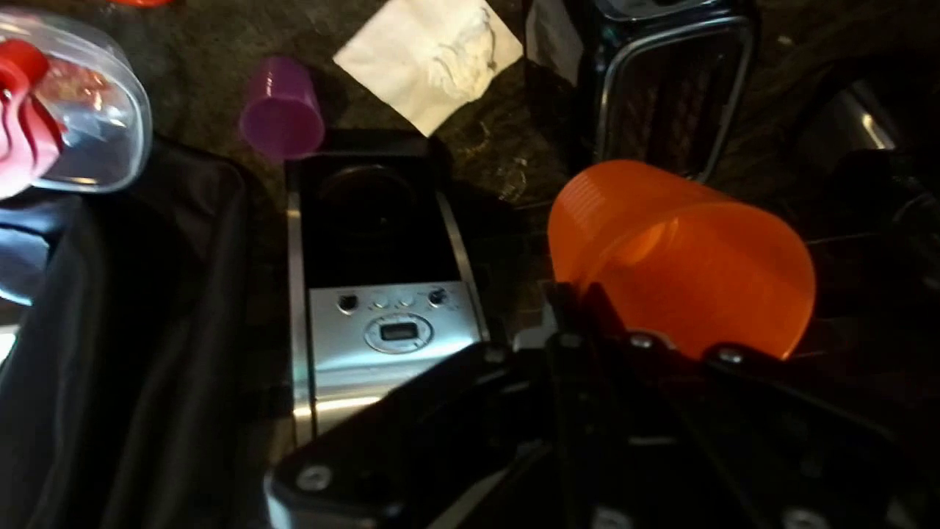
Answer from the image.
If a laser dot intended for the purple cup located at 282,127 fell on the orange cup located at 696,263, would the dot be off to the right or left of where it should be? Right.
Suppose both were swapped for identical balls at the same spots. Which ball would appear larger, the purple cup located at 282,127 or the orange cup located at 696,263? The orange cup.
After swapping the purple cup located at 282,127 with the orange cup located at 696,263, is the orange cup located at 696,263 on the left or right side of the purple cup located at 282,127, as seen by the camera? Left.
